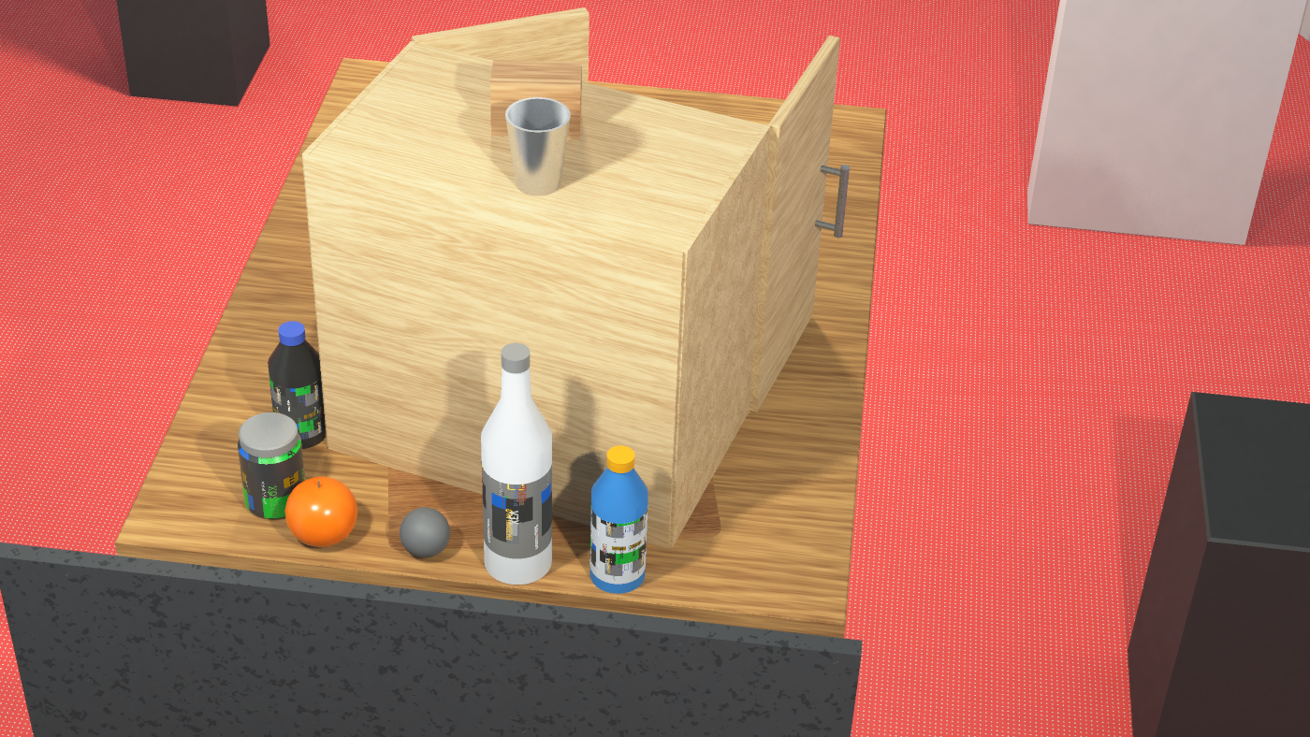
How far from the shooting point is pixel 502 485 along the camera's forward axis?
2.28 m

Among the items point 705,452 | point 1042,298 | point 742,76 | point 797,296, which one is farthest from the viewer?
point 742,76

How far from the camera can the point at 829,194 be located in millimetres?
2991

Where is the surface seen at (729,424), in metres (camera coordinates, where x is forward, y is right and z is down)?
(2.533, 0.088, 0.066)

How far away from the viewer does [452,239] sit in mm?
2267

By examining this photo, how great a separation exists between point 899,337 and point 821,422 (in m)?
1.50

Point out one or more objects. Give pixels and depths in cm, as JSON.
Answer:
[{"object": "block", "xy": [535, 84], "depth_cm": 227.8}, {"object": "ball", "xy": [425, 532], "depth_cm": 236.1}]

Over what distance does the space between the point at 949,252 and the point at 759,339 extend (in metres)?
1.83

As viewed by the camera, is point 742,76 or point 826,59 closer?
point 826,59

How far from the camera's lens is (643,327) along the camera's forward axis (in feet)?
7.35

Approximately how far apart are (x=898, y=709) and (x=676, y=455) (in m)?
1.15

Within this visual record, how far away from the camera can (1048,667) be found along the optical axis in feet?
11.21

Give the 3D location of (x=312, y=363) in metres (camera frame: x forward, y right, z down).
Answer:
(2.477, -0.398, -0.006)

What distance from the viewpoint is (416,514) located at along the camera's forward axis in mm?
2371

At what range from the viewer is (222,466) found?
2508 mm

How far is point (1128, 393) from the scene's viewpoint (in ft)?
13.00

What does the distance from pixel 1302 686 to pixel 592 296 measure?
134.6cm

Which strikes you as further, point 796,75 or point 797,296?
point 796,75
